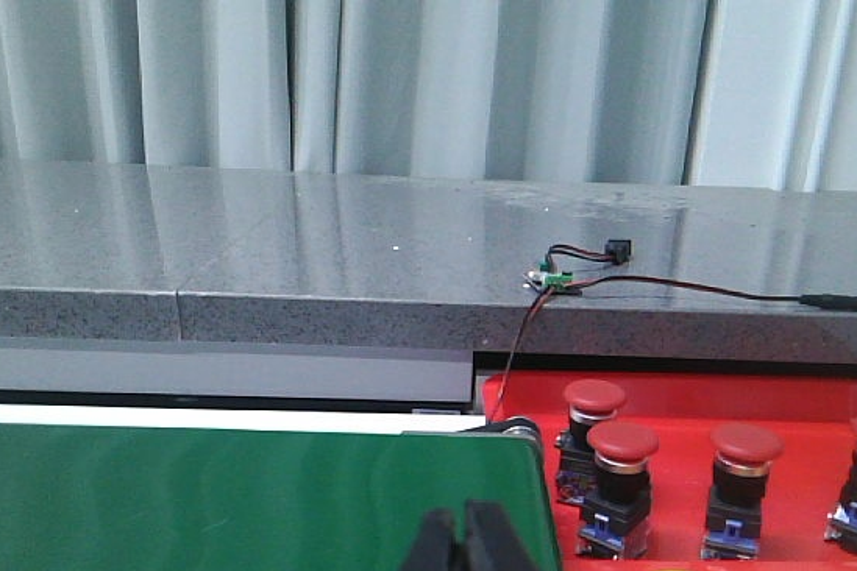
Looking at the red button at (x=743, y=443), how wide is it? About 3.6 centimeters
How far into the scene is the red button at (x=743, y=443), counting from the camera? About 40.9 centimeters
How far into the scene is the red tray at (x=809, y=412), counting from the camera? About 60.9 centimeters
